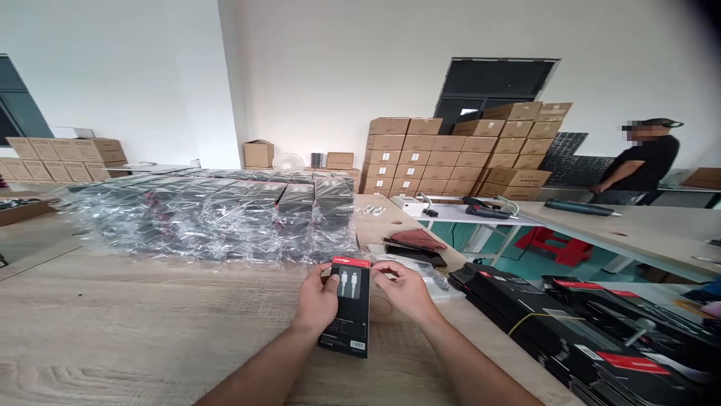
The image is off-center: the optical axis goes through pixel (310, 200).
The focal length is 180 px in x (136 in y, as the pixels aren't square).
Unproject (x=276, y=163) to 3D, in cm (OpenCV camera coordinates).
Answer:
(-31.7, -45.1, 166.4)

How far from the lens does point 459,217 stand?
1.05 meters

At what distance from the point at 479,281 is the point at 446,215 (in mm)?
789

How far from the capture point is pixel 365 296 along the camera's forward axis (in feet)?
1.09

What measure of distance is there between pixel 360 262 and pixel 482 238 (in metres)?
1.57

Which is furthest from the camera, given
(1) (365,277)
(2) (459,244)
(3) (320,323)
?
(2) (459,244)

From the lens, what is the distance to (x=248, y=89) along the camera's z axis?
6.696 ft

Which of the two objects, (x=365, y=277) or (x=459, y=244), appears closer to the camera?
(x=365, y=277)

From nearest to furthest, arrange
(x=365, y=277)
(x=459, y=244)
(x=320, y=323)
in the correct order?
(x=320, y=323), (x=365, y=277), (x=459, y=244)

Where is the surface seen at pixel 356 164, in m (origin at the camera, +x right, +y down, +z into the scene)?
(0.673, -0.680, 2.619)

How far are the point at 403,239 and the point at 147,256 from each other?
812 mm

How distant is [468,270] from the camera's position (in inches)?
16.54

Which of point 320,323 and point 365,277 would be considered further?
point 365,277

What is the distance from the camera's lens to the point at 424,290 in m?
0.30

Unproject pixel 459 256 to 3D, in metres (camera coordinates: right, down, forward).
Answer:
(0.480, 0.241, 0.580)

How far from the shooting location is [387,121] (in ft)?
6.68

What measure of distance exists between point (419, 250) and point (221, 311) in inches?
23.08

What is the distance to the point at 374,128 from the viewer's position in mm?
2135

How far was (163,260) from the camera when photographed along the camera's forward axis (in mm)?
514

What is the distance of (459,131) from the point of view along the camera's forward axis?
2.24 metres

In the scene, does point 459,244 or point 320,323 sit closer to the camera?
point 320,323

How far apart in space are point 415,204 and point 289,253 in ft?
2.74

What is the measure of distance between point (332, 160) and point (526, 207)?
1.85 m
